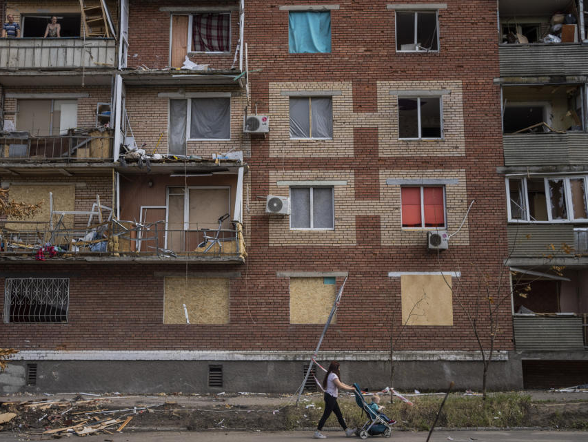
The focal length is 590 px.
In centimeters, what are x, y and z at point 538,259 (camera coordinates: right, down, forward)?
(746, 117, 1816)

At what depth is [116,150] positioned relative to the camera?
59.0 ft

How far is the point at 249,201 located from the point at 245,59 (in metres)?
4.67

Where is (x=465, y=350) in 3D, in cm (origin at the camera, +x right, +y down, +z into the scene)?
(514, 387, 1777)

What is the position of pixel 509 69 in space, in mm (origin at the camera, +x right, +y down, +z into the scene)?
(6907, -4844, 18998)

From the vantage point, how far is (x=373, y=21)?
19.3 m

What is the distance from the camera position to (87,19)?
1910cm

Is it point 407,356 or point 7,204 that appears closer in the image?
point 7,204

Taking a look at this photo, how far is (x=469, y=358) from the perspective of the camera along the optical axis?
1757 centimetres

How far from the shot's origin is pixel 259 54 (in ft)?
63.0

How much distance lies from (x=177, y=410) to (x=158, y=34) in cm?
1200

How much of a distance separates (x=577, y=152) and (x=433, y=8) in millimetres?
6521

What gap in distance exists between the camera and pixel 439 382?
17.4 meters

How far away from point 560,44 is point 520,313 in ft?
28.4

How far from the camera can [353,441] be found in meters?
11.8

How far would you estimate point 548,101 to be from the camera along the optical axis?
20.1m

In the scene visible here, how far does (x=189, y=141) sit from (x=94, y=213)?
12.2 ft

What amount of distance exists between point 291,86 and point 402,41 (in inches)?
165

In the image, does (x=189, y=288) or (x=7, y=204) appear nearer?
(x=7, y=204)

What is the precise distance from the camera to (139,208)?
1900 cm

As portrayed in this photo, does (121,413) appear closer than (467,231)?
Yes
